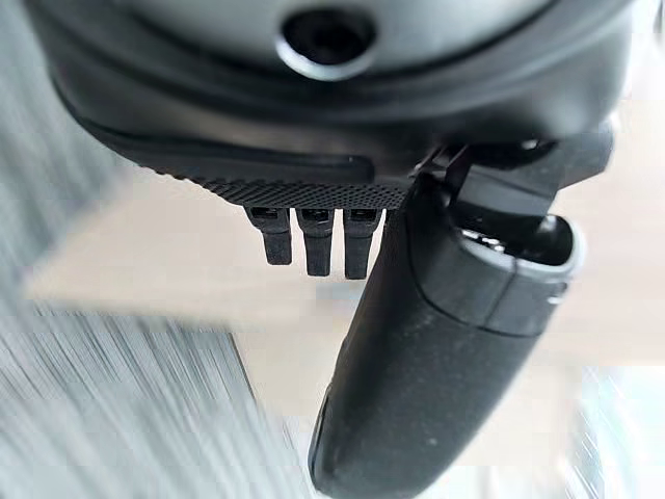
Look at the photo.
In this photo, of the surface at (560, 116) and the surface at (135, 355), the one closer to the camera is the surface at (560, 116).
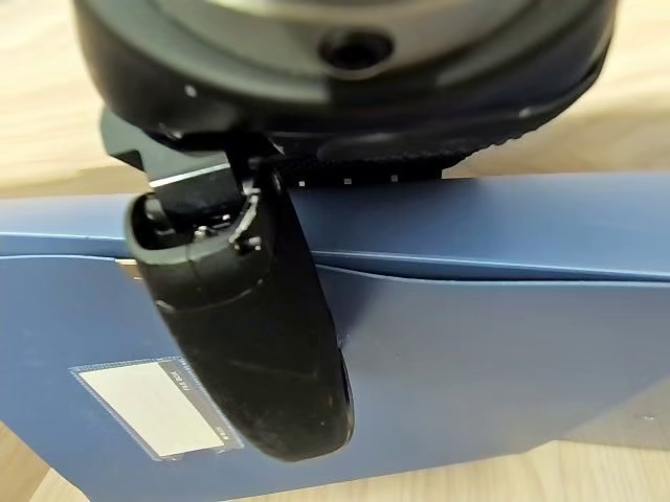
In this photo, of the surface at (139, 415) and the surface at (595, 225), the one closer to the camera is the surface at (595, 225).
